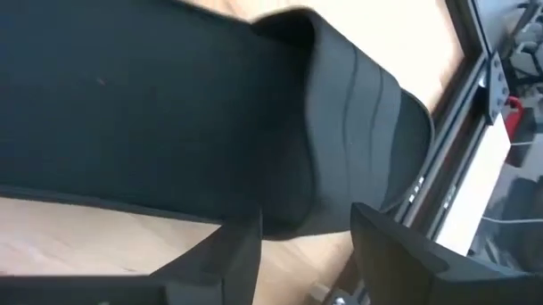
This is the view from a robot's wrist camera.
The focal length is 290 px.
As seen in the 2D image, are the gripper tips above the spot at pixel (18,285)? Yes
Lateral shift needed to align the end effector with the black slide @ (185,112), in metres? Left 0.061 metres
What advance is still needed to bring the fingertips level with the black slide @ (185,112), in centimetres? 5.1 centimetres
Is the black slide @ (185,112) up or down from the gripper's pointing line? Up
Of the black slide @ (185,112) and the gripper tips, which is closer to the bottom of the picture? The gripper tips
